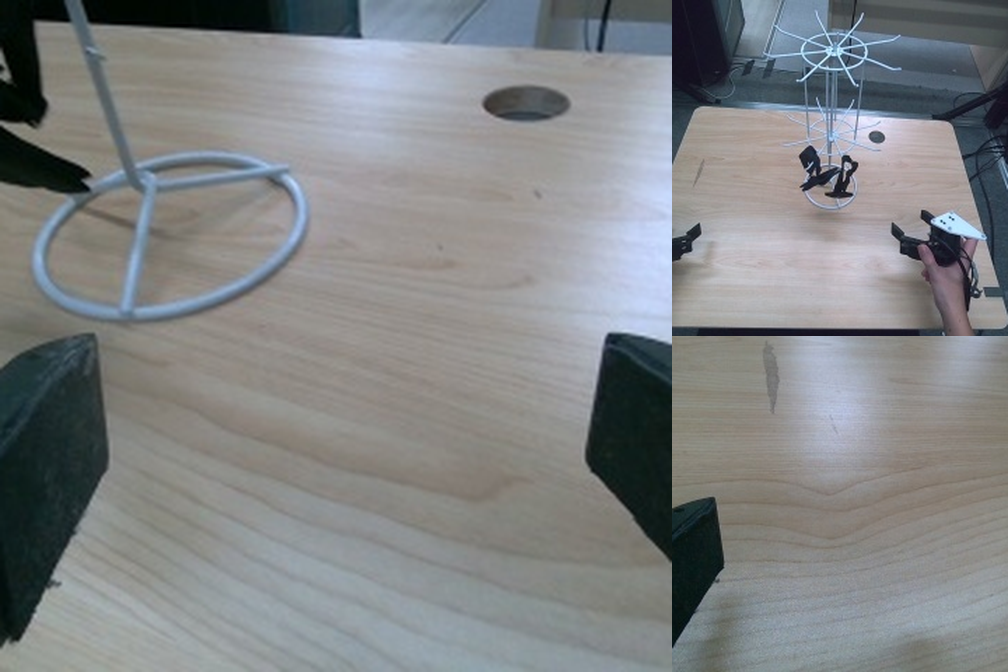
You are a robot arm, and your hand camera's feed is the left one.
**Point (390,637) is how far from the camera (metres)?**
0.16 metres

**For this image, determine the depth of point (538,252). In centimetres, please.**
27 centimetres

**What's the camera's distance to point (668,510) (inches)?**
3 inches

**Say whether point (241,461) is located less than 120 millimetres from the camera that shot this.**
No

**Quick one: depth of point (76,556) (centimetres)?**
18 centimetres

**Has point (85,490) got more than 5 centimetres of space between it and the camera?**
Yes

